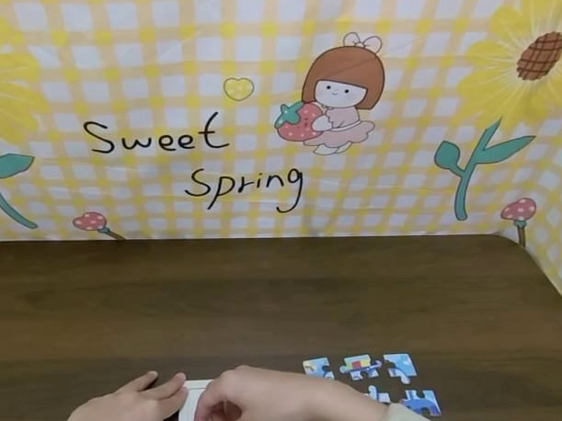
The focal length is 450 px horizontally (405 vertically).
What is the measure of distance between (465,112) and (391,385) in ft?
1.196

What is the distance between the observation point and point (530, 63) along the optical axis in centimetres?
53.9

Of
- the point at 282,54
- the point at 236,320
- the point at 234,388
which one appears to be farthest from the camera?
the point at 236,320

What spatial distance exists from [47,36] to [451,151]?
489 mm

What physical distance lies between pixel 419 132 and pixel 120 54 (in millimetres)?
361

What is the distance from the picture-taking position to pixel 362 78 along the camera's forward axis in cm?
51.1

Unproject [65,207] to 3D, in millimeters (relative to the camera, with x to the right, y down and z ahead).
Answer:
(-294, -5, 589)

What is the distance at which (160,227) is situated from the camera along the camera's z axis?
0.648 meters

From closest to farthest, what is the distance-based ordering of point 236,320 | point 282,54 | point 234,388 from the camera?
point 234,388, point 282,54, point 236,320

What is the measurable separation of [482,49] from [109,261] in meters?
0.550

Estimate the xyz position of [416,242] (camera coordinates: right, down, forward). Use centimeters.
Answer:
(20.3, 5.4, 69.7)

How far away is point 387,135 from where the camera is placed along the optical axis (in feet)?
1.875

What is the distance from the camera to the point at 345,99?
20.72 inches

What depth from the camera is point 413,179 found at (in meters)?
0.637

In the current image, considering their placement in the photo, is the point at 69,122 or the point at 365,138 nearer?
the point at 69,122

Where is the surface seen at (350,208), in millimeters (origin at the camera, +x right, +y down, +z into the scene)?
(99, -2, 659)

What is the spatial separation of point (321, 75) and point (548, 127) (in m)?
0.324

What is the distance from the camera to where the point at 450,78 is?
1.734 feet

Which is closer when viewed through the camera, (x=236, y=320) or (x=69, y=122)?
(x=69, y=122)

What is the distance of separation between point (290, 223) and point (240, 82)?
0.858ft

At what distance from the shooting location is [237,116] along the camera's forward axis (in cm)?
51.2

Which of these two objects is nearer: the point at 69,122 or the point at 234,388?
the point at 234,388

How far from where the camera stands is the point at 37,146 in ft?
1.627
